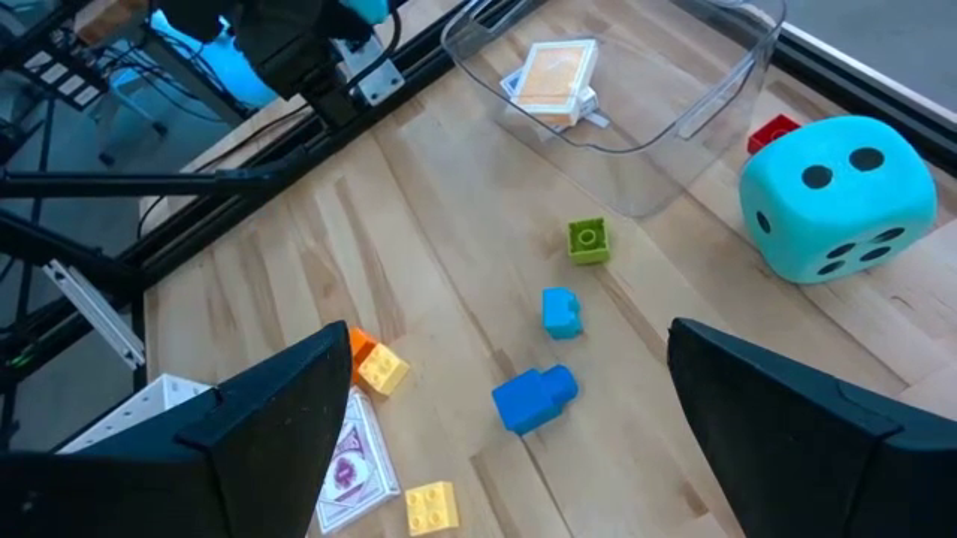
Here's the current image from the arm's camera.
Are my fingertips within 20 in of the small blue block @ (559,301)? Answer in JSON.
Answer:
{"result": true}
Along the line the hand is pointing, how far ahead of the fingertips does the teal die lie in inches? Answer in JSON.
Answer:
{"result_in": 7.3}
How far sideways must you move the gripper to be aligned with the teal die in inches? Answer in JSON. Count right as positive.
Answer:
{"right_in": 8.0}
